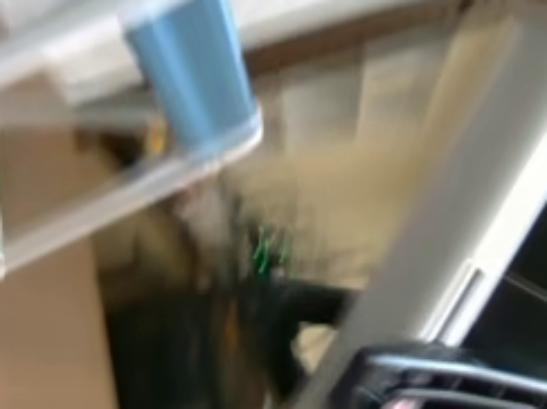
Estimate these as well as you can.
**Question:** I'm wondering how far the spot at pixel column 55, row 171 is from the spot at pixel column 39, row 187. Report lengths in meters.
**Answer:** about 0.084 m

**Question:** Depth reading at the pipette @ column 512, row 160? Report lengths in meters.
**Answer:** about 0.199 m

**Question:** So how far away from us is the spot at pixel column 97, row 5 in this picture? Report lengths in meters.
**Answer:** about 0.412 m

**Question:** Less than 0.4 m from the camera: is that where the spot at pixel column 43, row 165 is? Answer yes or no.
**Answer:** no

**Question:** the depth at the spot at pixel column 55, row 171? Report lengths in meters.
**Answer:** about 0.972 m

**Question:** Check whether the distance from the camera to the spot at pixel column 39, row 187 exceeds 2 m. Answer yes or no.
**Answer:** no

